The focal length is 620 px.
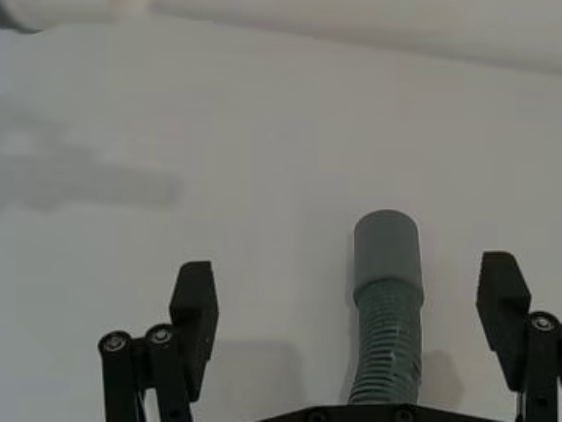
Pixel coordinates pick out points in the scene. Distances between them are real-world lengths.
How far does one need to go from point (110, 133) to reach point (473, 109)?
0.222 m

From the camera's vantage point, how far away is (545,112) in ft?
1.221

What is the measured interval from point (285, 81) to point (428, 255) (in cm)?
16.5

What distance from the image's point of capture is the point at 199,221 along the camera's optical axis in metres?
0.324

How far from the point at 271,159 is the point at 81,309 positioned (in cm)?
13.0

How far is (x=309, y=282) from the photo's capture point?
294mm

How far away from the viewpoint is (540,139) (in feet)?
1.168

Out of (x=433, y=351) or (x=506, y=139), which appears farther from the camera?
(x=506, y=139)

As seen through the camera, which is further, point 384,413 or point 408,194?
point 408,194

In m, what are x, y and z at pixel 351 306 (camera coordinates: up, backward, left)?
(-0.044, -0.283, -0.033)

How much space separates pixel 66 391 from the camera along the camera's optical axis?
0.870ft

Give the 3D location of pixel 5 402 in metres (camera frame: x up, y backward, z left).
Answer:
(-0.079, -0.264, 0.113)

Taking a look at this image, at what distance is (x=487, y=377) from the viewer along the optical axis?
0.836 ft

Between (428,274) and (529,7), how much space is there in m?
0.200

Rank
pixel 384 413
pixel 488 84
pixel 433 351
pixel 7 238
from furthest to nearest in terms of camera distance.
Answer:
pixel 488 84 > pixel 7 238 > pixel 433 351 > pixel 384 413

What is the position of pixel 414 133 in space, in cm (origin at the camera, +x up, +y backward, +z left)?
(4.7, -36.4, -8.0)

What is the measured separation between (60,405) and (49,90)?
226mm

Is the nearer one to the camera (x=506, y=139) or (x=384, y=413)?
(x=384, y=413)

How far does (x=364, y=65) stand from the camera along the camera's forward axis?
1.360 feet

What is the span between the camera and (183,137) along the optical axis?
37.1cm

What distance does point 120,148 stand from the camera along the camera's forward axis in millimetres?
367

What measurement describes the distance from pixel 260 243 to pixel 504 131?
165 millimetres

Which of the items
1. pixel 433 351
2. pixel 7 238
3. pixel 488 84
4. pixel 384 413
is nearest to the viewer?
pixel 384 413
